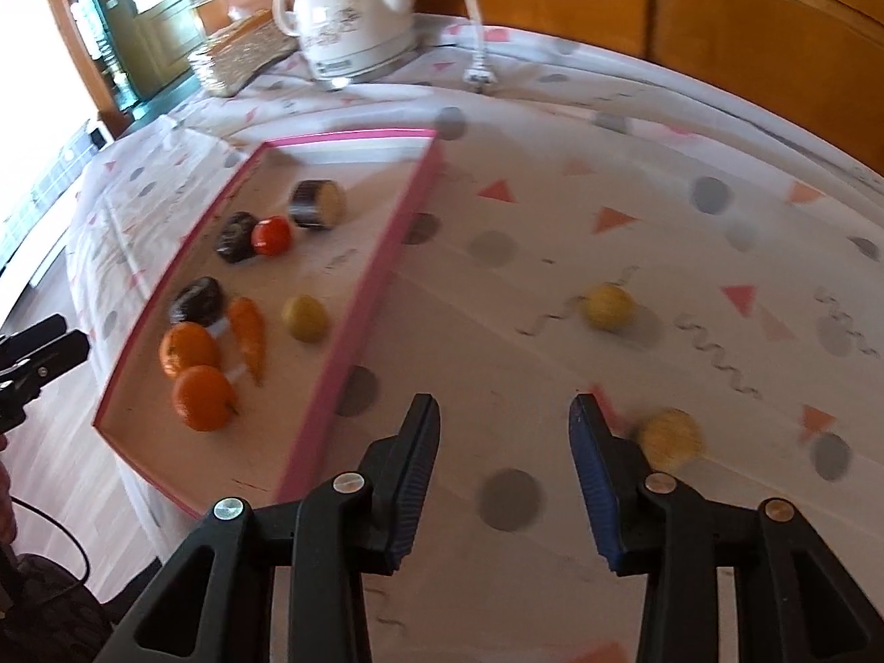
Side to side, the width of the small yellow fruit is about 1.1 inches.
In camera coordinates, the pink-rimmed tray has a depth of 9.6 inches.
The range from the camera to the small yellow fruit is 8.6 inches.
